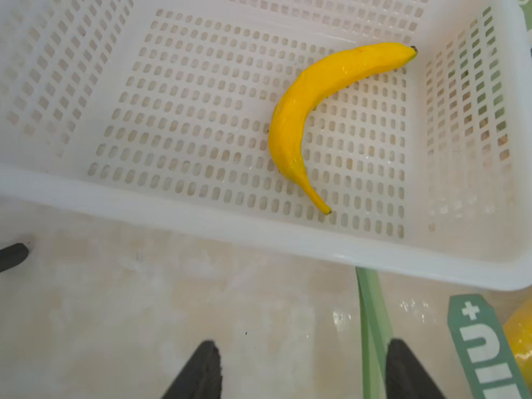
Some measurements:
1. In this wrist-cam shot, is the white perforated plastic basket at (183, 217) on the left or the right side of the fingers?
Left, that's it.
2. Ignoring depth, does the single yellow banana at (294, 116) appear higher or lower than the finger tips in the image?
The single yellow banana at (294, 116) is higher in the image.
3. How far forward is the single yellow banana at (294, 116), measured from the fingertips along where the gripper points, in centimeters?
Close to 20.9 cm.
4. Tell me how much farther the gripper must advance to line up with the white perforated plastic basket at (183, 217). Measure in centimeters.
The white perforated plastic basket at (183, 217): 8.3 cm.
